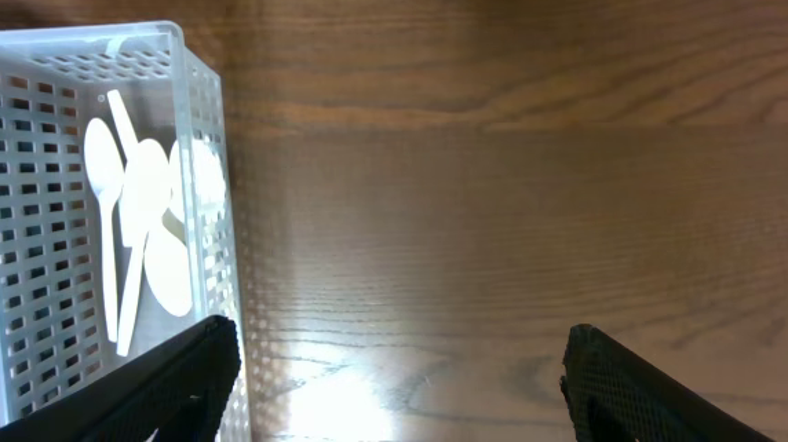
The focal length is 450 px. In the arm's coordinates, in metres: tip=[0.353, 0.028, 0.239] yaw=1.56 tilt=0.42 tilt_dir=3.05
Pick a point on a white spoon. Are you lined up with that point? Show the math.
White spoon: at (104, 165)
Where the gripper would land: (387, 234)
Gap right in the picture ≈ -0.209 m
Gap up in the picture ≈ 0.051 m
Picture right, in the arm's axes = (cos(yaw), sin(yaw)) = (cos(1.56), sin(1.56)) = (0.011, 1.000)
Picture up, in the arm's axes = (-sin(yaw), cos(yaw)) = (-1.000, 0.011)
Move = gap right * picture right + gap up * picture up = -0.209 * (0.011, 1.000) + 0.051 * (-1.000, 0.011) = (-0.053, -0.208) m
New position = tip + move = (0.353, 0.028) + (-0.053, -0.208) = (0.300, -0.180) m
Distance to move = sqrt((-0.053)^2 + (-0.208)^2) = 0.215 m
Lined up (within 0.02 m)? 0.215 >= 0.02, so no
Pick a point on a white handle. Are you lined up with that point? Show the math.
White handle: at (109, 274)
Where the gripper would land: (387, 234)
Gap right in the picture ≈ -0.209 m
Gap up in the picture ≈ -0.030 m
Picture right, in the arm's axes = (cos(yaw), sin(yaw)) = (cos(1.56), sin(1.56)) = (0.011, 1.000)
Picture up, in the arm's axes = (-sin(yaw), cos(yaw)) = (-1.000, 0.011)
Move = gap right * picture right + gap up * picture up = -0.209 * (0.011, 1.000) + (-0.030) * (-1.000, 0.011) = (0.028, -0.209) m
New position = tip + move = (0.353, 0.028) + (0.028, -0.209) = (0.381, -0.181) m
Distance to move = sqrt(0.028^2 + (-0.209)^2) = 0.211 m
Lined up (within 0.02 m)? 0.211 >= 0.02, so no
